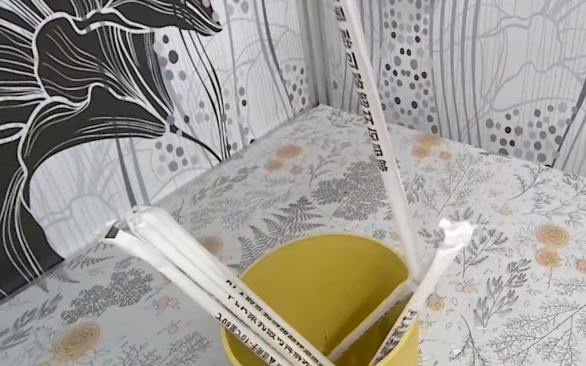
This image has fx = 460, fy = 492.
- depth to the spot at pixel (322, 334): 0.36 metres
- depth at the spot at pixel (571, 248): 0.47 metres
- distance camera to the spot at pixel (422, 44): 0.71 metres
- deeper of the spot at pixel (519, 5) and the spot at pixel (511, 259): the spot at pixel (519, 5)
- estimated depth of the spot at pixel (138, 101): 0.66 metres
- the spot at pixel (57, 255) depth value: 0.63 metres
